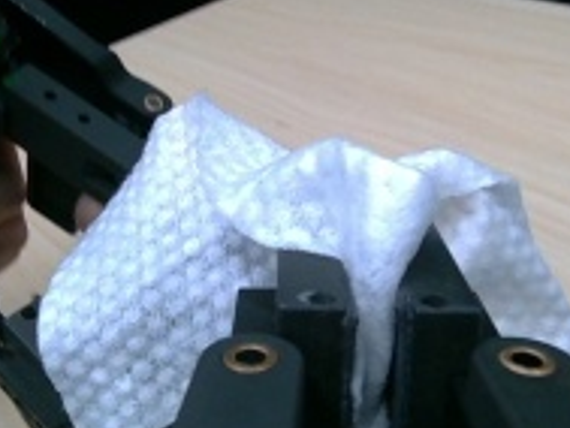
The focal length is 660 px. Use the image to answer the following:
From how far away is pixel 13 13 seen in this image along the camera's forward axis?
16.3 cm

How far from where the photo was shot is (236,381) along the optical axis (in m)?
0.07

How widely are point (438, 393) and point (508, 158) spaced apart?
0.967 feet

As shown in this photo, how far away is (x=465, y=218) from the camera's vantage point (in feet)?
0.31

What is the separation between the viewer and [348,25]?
0.52 metres

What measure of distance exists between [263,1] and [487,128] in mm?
299

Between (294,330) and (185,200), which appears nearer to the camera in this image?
(294,330)

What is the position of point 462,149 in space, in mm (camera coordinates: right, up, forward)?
(98, 36, 362)

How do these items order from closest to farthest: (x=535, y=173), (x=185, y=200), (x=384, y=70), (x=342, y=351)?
(x=342, y=351), (x=185, y=200), (x=535, y=173), (x=384, y=70)

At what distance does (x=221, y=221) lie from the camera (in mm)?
97

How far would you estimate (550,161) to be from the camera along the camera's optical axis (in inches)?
13.42

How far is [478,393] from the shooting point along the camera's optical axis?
0.224 ft

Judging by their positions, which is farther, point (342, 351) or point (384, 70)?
point (384, 70)

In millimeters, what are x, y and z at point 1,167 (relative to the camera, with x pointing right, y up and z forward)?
(-78, 13, 179)

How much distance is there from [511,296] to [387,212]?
2.6 centimetres

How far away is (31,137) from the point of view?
0.529 ft

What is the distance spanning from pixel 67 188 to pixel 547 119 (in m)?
0.29

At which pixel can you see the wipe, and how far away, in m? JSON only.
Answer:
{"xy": [194, 257], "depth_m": 0.095}
